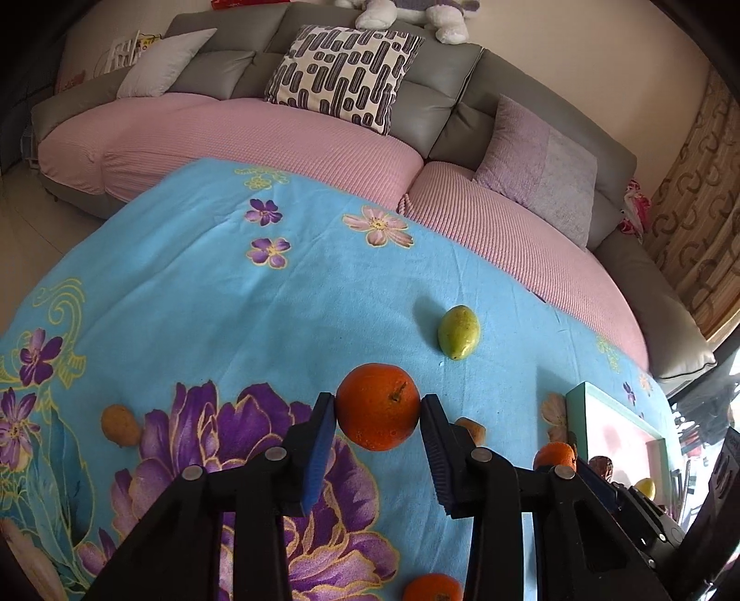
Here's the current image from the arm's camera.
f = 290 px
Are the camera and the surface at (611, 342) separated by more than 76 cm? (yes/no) No.
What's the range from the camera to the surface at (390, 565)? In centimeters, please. About 12.3 cm from the camera.
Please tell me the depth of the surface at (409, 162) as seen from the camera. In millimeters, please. About 633 mm.
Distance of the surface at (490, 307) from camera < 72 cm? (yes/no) Yes.
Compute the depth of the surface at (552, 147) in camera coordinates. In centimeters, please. 56.9 cm.
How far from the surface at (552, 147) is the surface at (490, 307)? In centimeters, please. Roughly 66.7 cm in a straight line.
